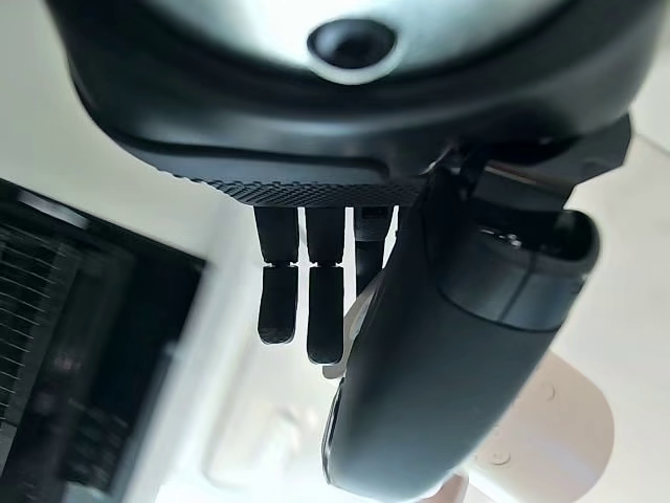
Question: What is the true 3D distance from the point at 469,419 to the point at 77,332?
Answer: Straight-line distance, the point at 469,419 to the point at 77,332: 51.1 centimetres.

Question: How much distance separates the camera from the point at 77,332?
Answer: The camera is separated from the point at 77,332 by 40.7 centimetres.

Question: Depth estimate for the point at 5,309, please.
Answer: The point at 5,309 is at a depth of 39.4 centimetres.

